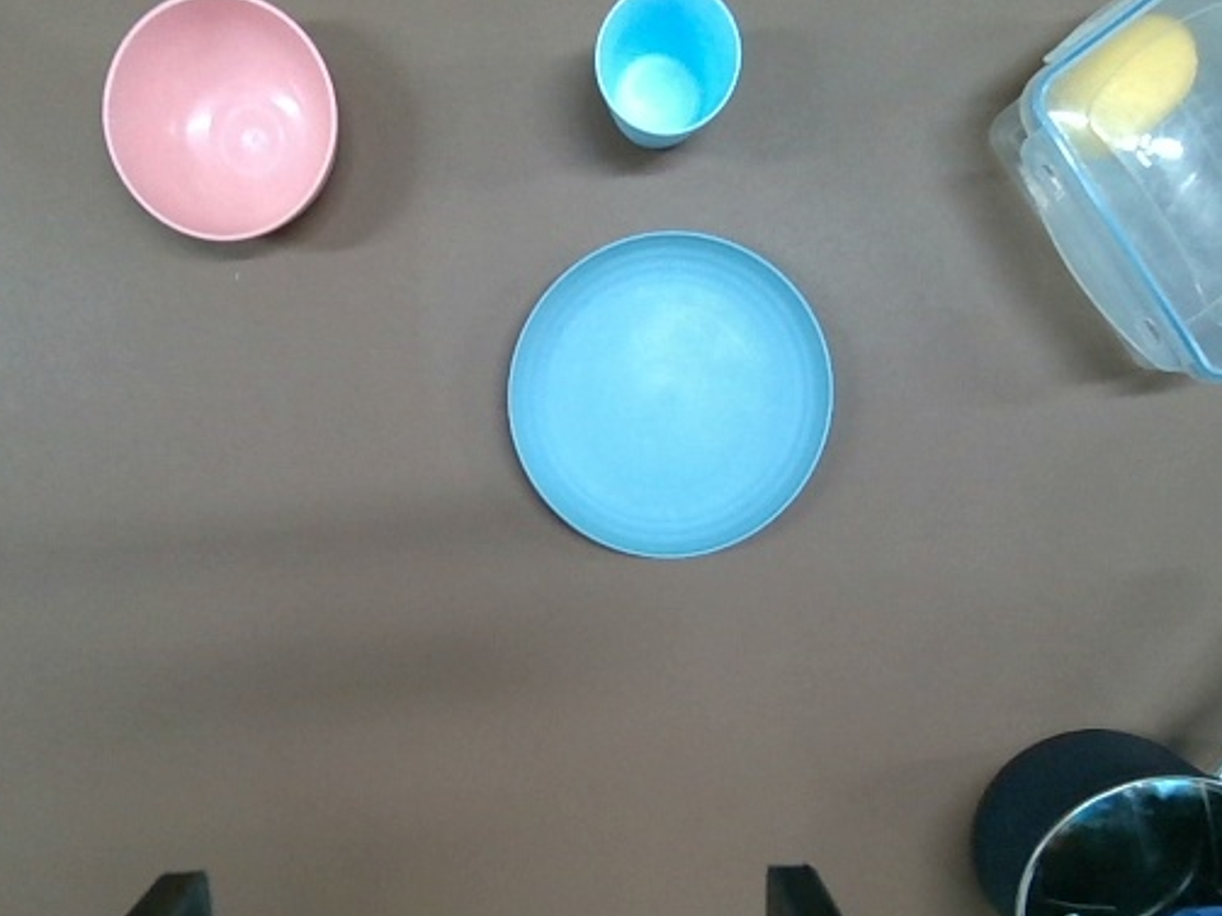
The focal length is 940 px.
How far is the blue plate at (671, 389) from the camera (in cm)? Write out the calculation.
Actual span ~ 20.1 cm
Opposite edges: (508, 394), (832, 394)
Apparent span = 832 - 508 = 324 px
Depth = focal length * actual span / apparent span = 940 * 20.1 / 324 = 58.3 cm
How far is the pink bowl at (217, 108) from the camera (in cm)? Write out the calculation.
Actual span ~ 13.3 cm
Opposite edges: (103, 115), (336, 115)
Apparent span = 336 - 103 = 233 px
Depth = focal length * actual span / apparent span = 940 * 13.3 / 233 = 53.7 cm
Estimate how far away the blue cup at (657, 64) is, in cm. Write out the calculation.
Actual span ~ 8.5 cm
Opposite edges: (606, 101), (731, 12)
Apparent span = sqrt((731 - 606)**2 + (101 - 12)**2) = 153 px
Depth = focal length * actual span / apparent span = 940 * 8.5 / 153 = 52.2 cm
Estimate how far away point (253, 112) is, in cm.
57.0
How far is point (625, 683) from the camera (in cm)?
63.0
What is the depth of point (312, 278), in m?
0.595
